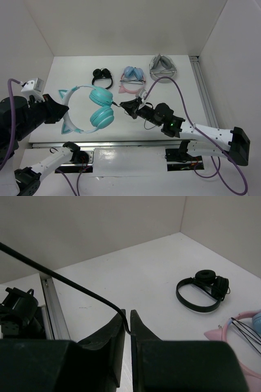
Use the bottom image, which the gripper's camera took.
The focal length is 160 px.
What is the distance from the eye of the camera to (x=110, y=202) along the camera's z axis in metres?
0.611

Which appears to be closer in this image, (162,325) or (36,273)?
(162,325)

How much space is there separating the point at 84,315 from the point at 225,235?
0.640 meters

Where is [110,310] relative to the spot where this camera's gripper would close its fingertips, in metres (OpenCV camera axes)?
(-0.069, 0.038, 0.362)

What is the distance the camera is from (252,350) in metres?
0.403

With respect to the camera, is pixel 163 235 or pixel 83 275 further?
pixel 163 235

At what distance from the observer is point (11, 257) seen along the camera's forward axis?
1.838ft

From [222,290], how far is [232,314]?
77 millimetres

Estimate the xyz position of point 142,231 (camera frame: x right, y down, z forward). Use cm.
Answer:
(4.3, -29.4, 77.0)

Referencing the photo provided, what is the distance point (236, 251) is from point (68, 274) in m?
0.689

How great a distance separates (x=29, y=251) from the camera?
1.892 ft

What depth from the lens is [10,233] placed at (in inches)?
20.17

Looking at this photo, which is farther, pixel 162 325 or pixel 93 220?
pixel 93 220

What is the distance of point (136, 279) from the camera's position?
24.12 inches

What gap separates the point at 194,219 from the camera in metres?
0.769

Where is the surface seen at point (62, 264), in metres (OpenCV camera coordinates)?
(-0.302, -0.120, 0.670)

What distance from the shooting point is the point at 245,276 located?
24.10 inches

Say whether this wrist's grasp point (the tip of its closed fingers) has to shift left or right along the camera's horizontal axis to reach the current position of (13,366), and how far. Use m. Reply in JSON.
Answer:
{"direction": "left", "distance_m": 0.017}

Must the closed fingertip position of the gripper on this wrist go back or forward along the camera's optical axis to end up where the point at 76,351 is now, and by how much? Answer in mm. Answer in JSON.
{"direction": "back", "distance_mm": 108}

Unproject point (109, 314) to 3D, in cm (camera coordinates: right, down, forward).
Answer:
(-7.6, 6.7, 50.3)

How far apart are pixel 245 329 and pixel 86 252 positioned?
637 mm

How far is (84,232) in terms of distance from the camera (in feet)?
2.084

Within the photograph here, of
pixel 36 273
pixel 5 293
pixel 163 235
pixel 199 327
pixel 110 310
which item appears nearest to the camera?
pixel 199 327

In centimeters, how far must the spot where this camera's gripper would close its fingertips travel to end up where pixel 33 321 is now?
36.2

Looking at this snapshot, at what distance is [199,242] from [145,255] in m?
0.294

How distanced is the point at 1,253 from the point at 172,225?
750mm

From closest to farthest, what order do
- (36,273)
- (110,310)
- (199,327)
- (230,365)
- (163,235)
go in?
(230,365), (199,327), (110,310), (36,273), (163,235)
